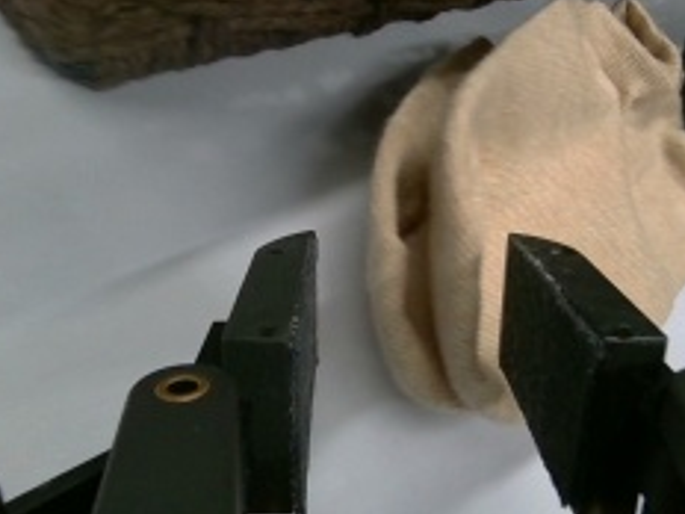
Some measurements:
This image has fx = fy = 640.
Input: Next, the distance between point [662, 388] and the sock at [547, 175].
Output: Somewhere around 77 millimetres.
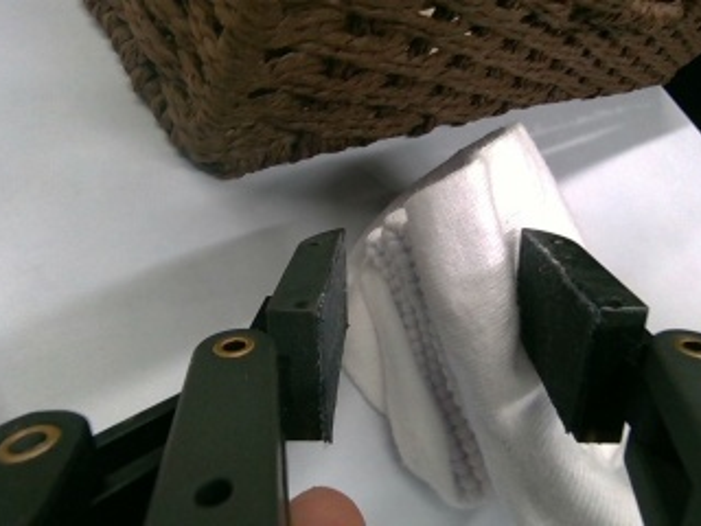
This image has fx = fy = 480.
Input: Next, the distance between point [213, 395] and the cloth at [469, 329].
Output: Somewhere around 50 millimetres.
